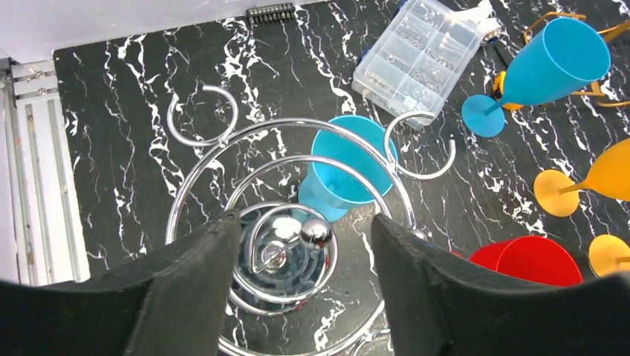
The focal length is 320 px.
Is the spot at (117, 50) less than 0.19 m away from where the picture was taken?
no
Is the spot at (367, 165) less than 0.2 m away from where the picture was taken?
no
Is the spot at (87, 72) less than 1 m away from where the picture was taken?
yes
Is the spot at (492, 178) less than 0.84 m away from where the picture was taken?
yes
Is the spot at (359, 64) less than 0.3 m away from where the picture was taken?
no
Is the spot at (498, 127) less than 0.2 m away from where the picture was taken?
no
